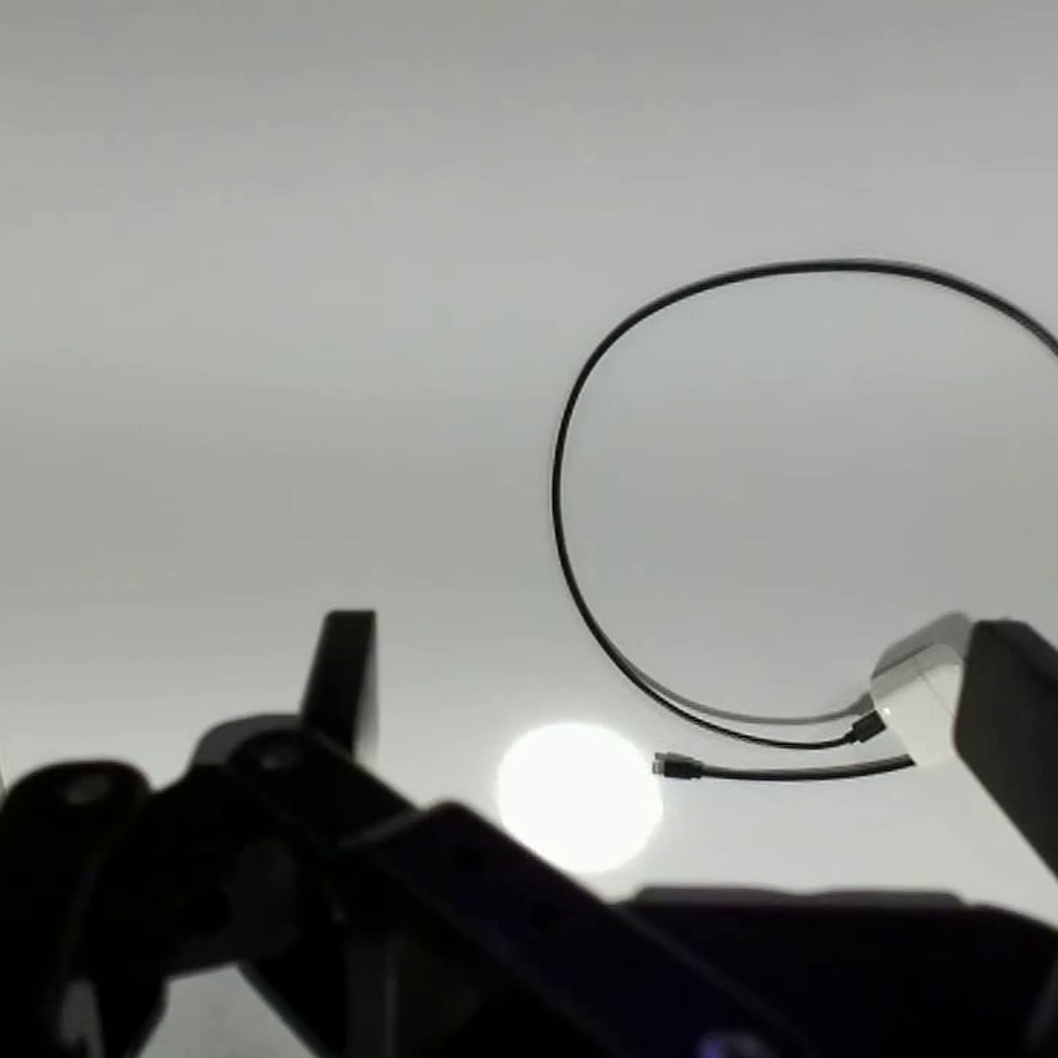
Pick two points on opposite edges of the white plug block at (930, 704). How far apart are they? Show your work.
True size ≈ 5.0 cm
Endpoints: (906, 659), (954, 750)
Apparent size = √((954 − 906)² + (750 − 659)²) = 103 px
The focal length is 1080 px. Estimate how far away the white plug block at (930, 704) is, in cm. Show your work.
Distance from the camera = focal length × true size ÷ apparent size = 1080 × 5.0 ÷ 103 = 52.4 cm
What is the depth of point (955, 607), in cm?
53.3
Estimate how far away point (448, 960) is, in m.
0.085
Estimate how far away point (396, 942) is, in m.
0.092
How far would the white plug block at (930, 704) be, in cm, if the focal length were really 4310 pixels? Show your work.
Distance from the camera = focal length × true size ÷ apparent size = 4310 × 5.0 ÷ 103 = 209.2 cm
